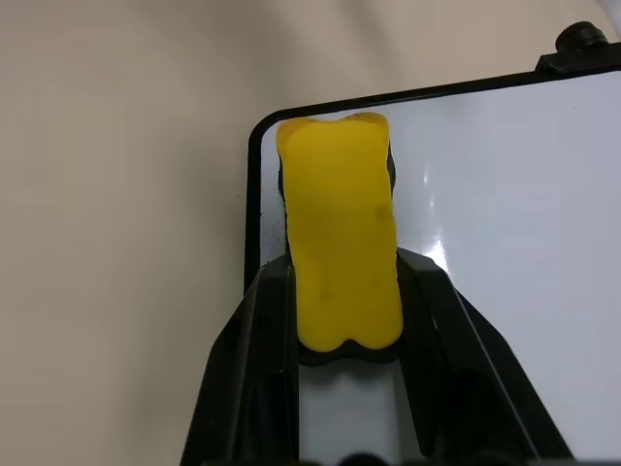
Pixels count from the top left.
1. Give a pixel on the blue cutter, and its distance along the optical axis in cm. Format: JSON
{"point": null, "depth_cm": null}
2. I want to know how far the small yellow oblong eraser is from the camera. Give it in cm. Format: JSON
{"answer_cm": 9.2}
